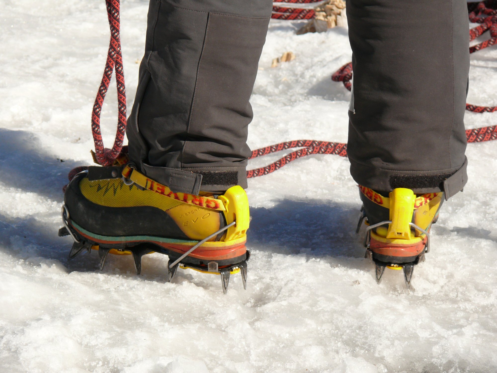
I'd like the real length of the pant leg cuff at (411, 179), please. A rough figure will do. Approx. 18 cm
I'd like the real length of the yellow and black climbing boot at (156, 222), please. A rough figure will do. Approx. 28 cm
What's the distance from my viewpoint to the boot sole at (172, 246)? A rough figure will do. Approx. 113 cm
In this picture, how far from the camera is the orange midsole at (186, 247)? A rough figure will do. Approx. 111 cm
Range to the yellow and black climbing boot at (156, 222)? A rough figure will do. Approx. 113 cm
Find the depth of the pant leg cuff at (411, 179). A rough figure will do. Approx. 112 cm
